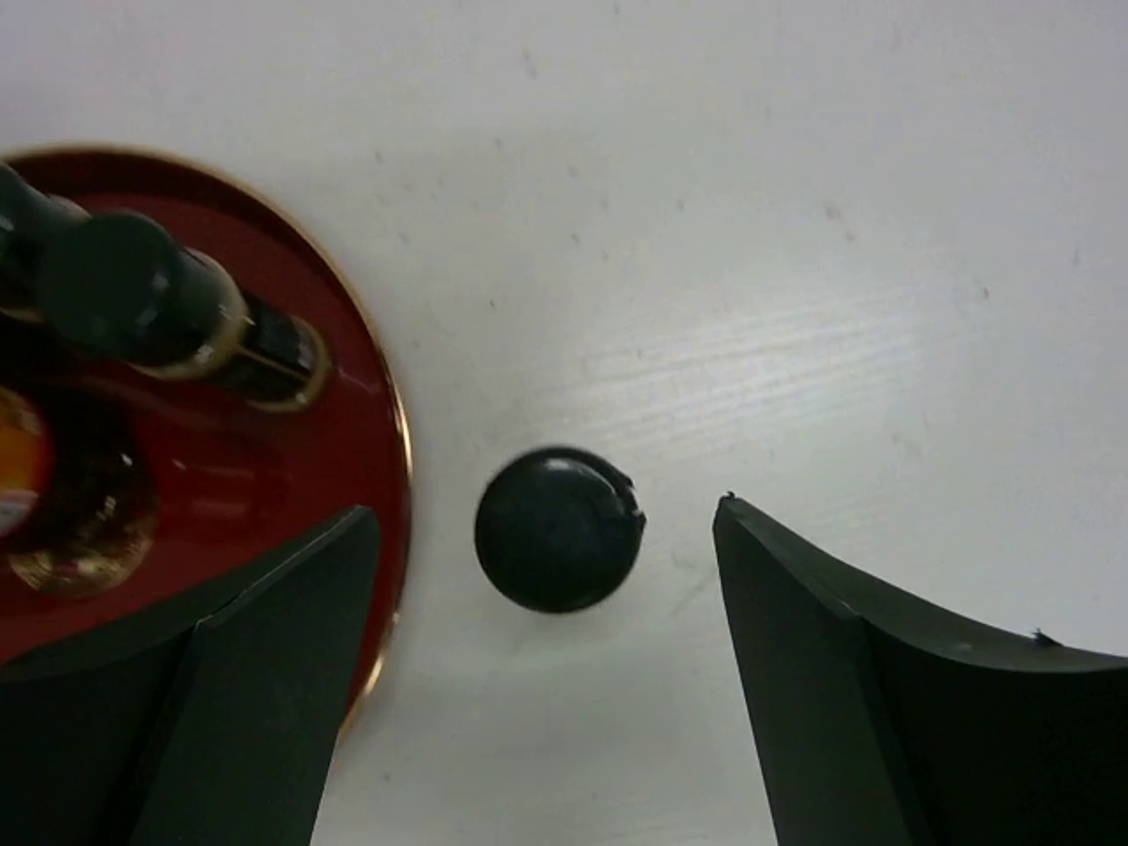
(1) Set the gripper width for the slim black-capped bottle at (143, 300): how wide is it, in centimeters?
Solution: about 3.9 centimeters
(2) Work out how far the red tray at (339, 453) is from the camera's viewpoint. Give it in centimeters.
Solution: about 27.9 centimeters
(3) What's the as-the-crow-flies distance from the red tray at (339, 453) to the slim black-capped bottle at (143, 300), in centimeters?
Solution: about 10.9 centimeters
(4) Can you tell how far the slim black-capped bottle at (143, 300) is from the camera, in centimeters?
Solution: about 18.1 centimeters
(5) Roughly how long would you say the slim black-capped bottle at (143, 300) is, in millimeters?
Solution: about 105 millimeters
